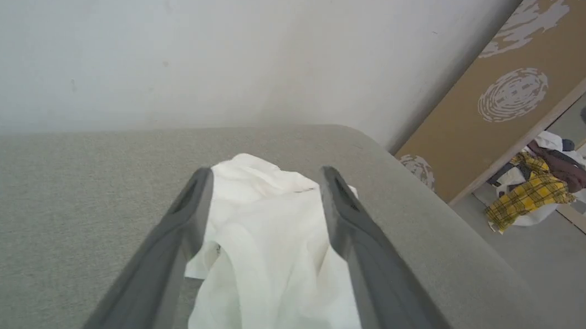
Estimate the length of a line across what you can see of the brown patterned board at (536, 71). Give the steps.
True size: about 26.0 cm
Edges: (494, 37), (573, 101)
Size in the image = sqrt((573 - 494)^2 + (101 - 37)^2) = 102 px
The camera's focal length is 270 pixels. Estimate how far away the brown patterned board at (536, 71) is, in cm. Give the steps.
Distance = focal length * true size / size in the image = 270 * 26.0 / 102 = 68.8 cm
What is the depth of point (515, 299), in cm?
34.4
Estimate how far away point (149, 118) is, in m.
0.482
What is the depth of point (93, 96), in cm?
41.1
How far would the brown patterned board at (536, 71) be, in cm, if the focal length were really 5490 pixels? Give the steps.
Distance = focal length * true size / size in the image = 5490 * 26.0 / 102 = 1399.4 cm
